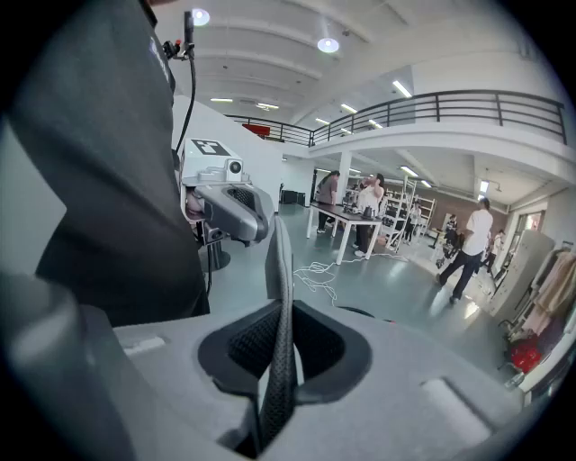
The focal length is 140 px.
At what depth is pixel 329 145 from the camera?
393.8cm

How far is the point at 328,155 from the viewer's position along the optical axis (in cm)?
440.0

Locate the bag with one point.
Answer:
(281, 296)

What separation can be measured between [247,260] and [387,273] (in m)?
2.03

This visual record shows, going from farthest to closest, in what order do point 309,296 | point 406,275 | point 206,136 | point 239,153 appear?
1. point 239,153
2. point 206,136
3. point 406,275
4. point 309,296

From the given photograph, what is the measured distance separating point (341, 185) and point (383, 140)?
1.66 meters

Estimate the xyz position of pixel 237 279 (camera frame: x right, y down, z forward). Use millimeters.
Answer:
(-567, 532, 1386)

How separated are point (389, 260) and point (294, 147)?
4.97m

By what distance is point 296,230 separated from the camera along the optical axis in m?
3.07

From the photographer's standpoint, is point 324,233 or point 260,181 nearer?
point 324,233

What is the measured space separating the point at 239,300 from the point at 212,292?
0.29 meters

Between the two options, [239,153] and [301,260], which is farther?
[239,153]

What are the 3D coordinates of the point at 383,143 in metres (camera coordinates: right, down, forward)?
(2.081, -1.920, 2.319)

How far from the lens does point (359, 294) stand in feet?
4.31

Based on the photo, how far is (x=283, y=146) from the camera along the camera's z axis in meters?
4.63

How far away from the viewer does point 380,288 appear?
141.5 cm

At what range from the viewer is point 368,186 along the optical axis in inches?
81.46

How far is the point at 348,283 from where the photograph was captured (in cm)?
149.3
